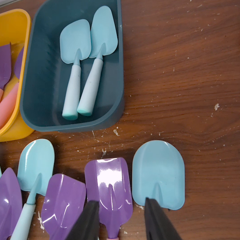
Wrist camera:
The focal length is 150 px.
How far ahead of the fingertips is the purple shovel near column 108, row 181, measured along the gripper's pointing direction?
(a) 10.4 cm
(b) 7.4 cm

a

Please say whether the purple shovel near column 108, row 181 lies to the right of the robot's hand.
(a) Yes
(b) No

b

